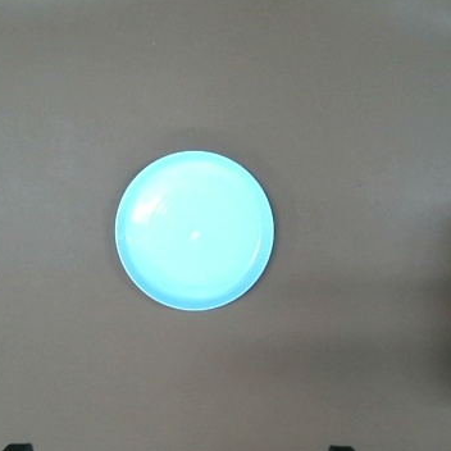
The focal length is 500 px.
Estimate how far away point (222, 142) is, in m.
0.589
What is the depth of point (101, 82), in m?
0.581
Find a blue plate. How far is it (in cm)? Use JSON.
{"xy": [195, 215], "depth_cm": 58.9}
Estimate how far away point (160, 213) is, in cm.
58.9
